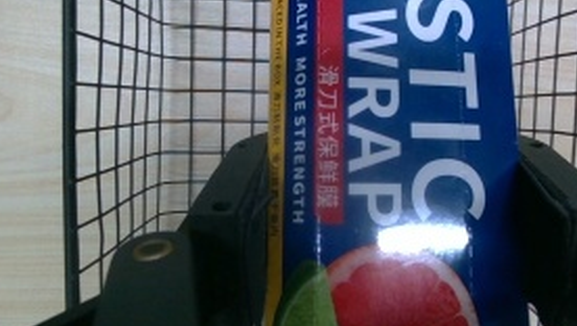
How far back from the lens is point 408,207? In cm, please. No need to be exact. ~8 cm.
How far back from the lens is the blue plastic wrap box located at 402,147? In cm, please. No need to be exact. ~8 cm.
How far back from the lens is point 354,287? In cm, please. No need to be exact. ~8 cm.
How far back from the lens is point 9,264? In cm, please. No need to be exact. ~21 cm.
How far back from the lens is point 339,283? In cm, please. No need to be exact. ~8 cm.
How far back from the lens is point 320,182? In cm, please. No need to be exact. ~8 cm.
